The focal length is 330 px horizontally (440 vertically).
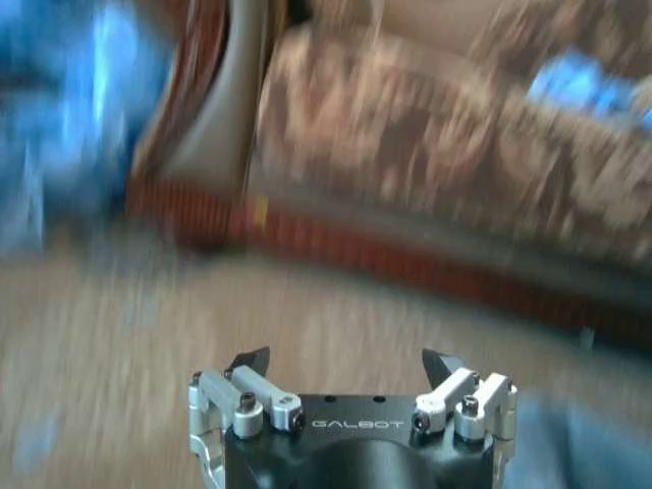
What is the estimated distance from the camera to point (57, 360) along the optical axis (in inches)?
21.07

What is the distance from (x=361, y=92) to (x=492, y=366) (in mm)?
582

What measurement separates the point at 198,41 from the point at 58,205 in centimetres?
49.6

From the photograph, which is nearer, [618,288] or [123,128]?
[123,128]

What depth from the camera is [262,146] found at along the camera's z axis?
70.6cm

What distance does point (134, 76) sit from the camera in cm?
78.6

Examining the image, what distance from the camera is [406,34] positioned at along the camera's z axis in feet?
4.50

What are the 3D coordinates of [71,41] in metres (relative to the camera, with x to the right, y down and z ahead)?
(-0.697, -0.416, 0.885)

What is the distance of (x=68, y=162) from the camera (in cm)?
78.0

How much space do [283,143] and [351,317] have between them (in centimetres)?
35.4

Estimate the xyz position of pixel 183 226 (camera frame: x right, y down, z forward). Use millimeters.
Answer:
(-361, -39, 811)

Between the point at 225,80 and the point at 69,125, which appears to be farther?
the point at 69,125

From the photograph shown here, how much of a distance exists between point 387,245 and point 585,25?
1.06 metres

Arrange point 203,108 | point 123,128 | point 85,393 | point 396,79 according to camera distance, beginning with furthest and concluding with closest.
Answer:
point 123,128, point 203,108, point 396,79, point 85,393

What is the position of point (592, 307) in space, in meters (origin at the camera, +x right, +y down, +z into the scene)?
(0.704, 0.121, 0.886)

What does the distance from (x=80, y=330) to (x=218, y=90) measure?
433 mm

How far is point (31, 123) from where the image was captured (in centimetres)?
80.7

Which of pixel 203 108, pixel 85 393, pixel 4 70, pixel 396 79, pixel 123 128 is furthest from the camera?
pixel 4 70

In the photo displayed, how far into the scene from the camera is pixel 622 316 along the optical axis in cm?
89.7

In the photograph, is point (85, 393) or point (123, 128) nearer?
point (85, 393)

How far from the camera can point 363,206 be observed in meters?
0.80

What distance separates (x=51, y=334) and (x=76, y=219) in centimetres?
33.6

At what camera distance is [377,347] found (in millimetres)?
762
